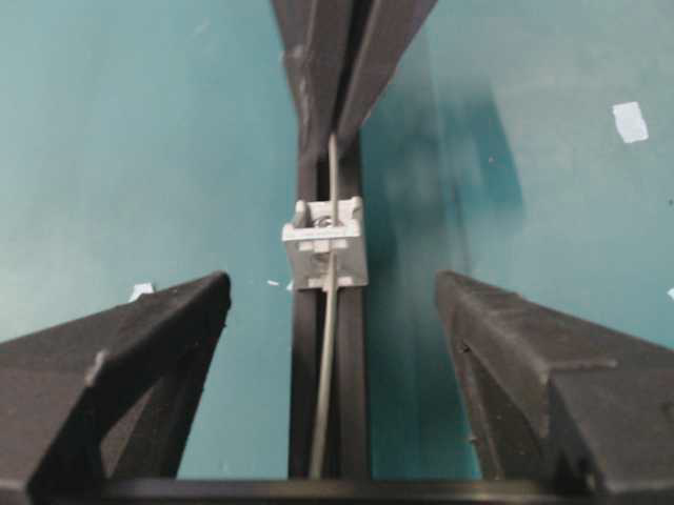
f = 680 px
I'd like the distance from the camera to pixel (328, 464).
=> 16.8 centimetres
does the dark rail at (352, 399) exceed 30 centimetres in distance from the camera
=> no
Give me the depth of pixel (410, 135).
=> 25.8 centimetres
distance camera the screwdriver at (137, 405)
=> I can't answer that: there isn't a screwdriver in the photo.
